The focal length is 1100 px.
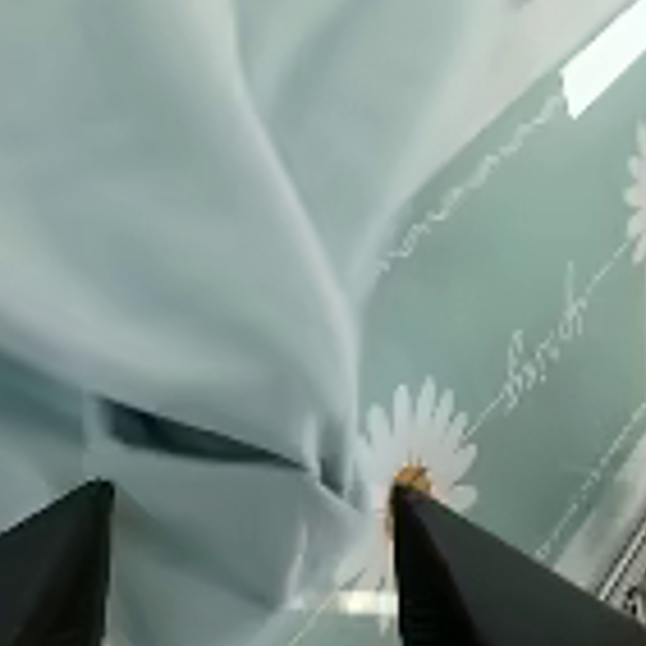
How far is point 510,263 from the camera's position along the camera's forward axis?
577 mm

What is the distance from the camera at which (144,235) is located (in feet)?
1.25

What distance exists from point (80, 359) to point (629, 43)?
1.398 ft

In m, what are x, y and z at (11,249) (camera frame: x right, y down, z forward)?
(-0.097, -0.023, 0.341)

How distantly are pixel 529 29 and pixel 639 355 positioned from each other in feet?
0.81

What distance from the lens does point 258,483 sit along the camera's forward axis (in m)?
0.44

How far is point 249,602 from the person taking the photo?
0.45m

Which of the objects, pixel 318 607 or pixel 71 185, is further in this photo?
pixel 318 607

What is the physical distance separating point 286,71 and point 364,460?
17.6 cm

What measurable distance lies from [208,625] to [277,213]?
16.4 centimetres

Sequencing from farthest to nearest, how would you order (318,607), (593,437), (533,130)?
(593,437)
(533,130)
(318,607)

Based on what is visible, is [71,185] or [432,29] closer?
[71,185]

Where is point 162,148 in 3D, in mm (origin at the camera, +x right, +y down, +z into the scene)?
(-56, -61, 385)

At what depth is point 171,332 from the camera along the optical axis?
39.8 cm

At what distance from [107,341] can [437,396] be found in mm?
209

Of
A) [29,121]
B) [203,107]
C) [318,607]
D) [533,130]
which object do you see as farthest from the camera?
[533,130]

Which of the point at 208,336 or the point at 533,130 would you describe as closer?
the point at 208,336

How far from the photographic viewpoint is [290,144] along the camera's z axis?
0.44 metres

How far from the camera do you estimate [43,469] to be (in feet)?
1.18

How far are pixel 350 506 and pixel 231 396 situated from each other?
0.10 metres

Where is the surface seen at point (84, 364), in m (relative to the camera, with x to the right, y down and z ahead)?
(-0.080, 0.014, 0.368)

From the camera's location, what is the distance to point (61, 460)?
1.196 ft

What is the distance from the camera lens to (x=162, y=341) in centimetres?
39.4
